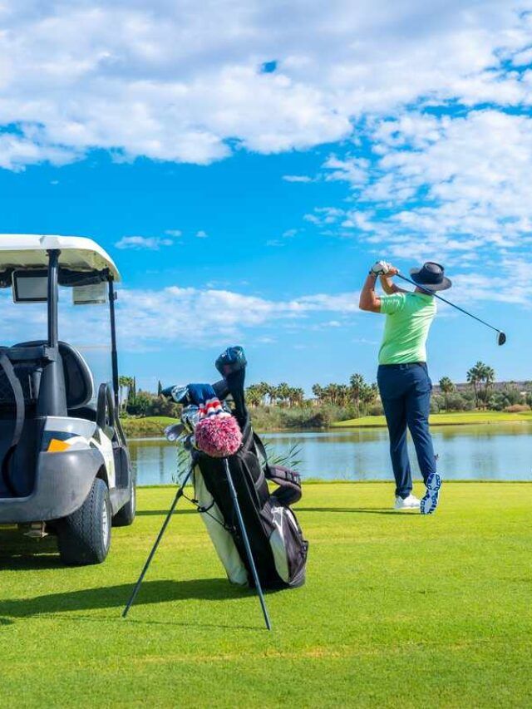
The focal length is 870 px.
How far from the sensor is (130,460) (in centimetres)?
767

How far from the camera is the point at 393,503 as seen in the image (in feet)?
28.1

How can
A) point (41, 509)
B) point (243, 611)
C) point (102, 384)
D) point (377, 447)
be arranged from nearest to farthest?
point (243, 611) → point (41, 509) → point (102, 384) → point (377, 447)

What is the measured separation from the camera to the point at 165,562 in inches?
222

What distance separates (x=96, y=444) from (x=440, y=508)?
11.2ft

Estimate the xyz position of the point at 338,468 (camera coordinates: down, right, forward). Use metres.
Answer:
(3.31, 2.12, 25.44)

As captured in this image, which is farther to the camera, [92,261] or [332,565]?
[92,261]

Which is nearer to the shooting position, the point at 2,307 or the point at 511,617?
the point at 511,617

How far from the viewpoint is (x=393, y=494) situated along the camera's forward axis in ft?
31.9

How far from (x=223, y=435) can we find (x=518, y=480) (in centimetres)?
899

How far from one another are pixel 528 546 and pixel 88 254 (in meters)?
3.70

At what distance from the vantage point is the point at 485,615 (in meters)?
3.98

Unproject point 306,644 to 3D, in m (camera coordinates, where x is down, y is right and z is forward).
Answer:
(1.19, 0.17, 3.60)

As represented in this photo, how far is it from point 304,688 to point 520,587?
73.4 inches

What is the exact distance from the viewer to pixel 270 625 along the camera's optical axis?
12.6ft

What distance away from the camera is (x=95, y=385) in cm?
667

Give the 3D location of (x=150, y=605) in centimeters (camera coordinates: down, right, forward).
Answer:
(127, -58, 441)

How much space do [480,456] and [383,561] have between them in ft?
91.5

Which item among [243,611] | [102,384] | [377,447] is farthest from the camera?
[377,447]

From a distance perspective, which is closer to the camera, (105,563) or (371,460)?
(105,563)

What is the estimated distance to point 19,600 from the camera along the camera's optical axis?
468 cm

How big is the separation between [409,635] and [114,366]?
15.2 feet

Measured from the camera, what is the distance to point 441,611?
4.07m
